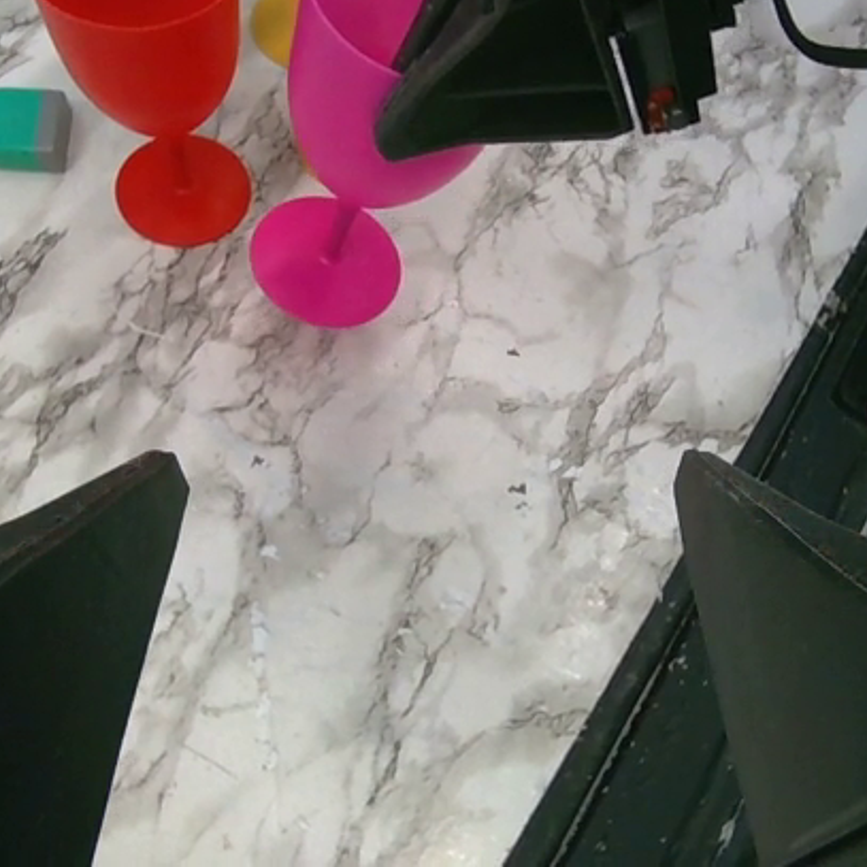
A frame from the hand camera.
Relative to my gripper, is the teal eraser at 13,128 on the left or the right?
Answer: Measured against the claw, the teal eraser at 13,128 lies left.
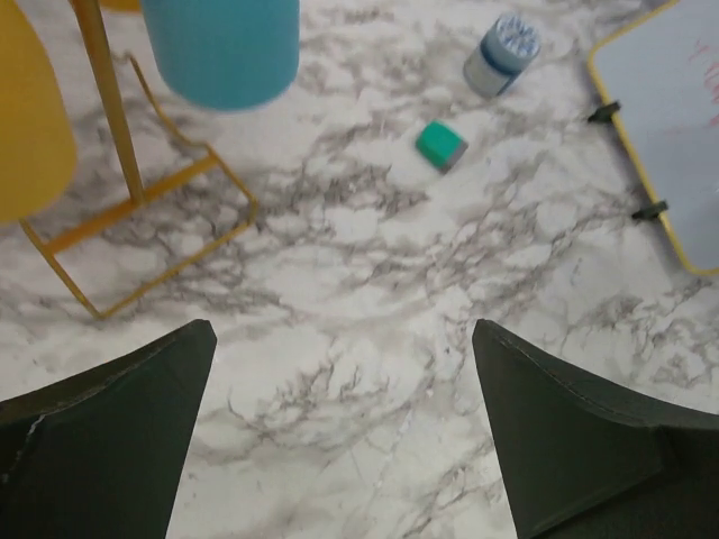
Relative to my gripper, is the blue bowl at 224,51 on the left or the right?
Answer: Measured against the claw, the blue bowl at 224,51 lies left.
